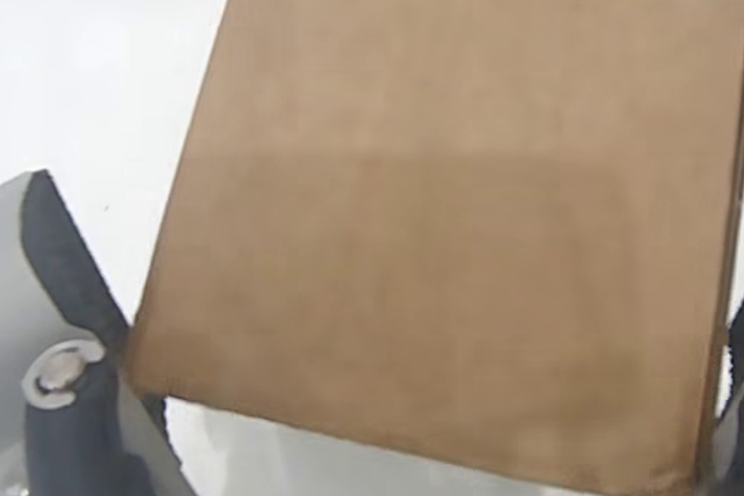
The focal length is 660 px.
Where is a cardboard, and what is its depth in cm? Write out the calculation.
Pixel: (453, 212)
Edge pixels: (212, 55), (741, 177)
Size in pixels = √((741 - 212)² + (177 - 55)²) = 543 px
Real size ≈ 8.5 cm
Distance from the camera = focal length · real size / size in pixels = 660 · 8.5 / 543 = 10.3 cm
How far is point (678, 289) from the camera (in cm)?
9.8
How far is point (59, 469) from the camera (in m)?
0.072
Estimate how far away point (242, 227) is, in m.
0.096
